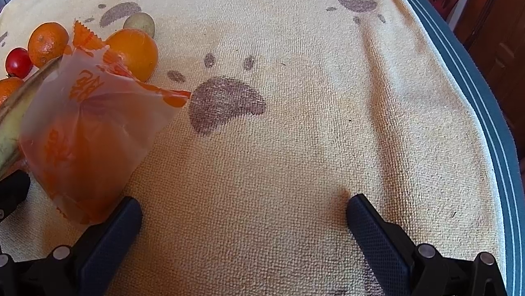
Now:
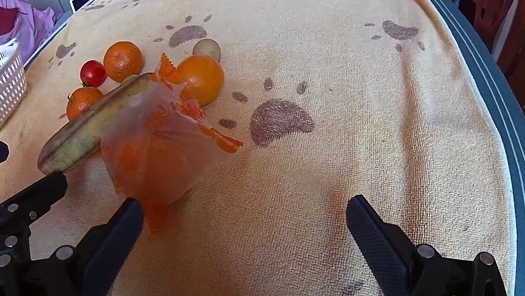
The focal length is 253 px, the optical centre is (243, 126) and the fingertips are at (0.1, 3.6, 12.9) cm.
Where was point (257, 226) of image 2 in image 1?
[205, 234]
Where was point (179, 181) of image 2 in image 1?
[105, 180]
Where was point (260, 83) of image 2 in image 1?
[200, 60]
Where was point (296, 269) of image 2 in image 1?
[261, 284]
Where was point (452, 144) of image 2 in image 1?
[428, 122]
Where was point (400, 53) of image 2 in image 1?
[359, 25]
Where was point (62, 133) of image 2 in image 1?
out of view
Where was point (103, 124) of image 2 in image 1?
[22, 119]
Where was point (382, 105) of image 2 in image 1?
[344, 80]
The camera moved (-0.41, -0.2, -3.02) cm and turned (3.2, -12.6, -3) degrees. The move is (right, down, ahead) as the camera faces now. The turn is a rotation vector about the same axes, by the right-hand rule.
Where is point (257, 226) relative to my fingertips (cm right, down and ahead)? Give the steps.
Same point in image 1: (205, 234)
Lens distortion: small
Without the rotation = (205, 234) rotated by (-3.2, 12.6, 3) degrees = (255, 249)
Disparity in y = 249 - 226 = 23 px
Pixels from centre = 249 - 126 = 123 px
Depth = (focal length * move down - pixels from centre * move ahead) / disparity = (253 * (-0.2) - 123 * (-3.02)) / 23 = (-50.6 - (-371.46)) / 23 = 320.86 / 23 = 14.0 cm
Right of the camera ≈ 0.8 cm
Down from the camera ≈ 5.8 cm
From the fingertips = (right, down, depth) - fingertips = (0.8, 5.8, 14.0) - (0.1, 3.6, 12.9) = (0.7, 2.2, 1.1) cm
If I closed now, would that point be between the fingertips? no
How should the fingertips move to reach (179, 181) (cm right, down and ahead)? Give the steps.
Same point in image 1: (105, 180)
Lens distortion: too large to triangulate
Depth by eye ≈ 12.4 cm
Right of the camera ≈ -3.3 cm
Down from the camera ≈ 2.8 cm
From the fingertips = (right, down, depth) - fingertips = (-3.3, 2.8, 12.4) - (0.1, 3.6, 12.9) = (-3.4, -0.8, -0.5) cm
If I closed now, would that point be between the fingertips? maybe
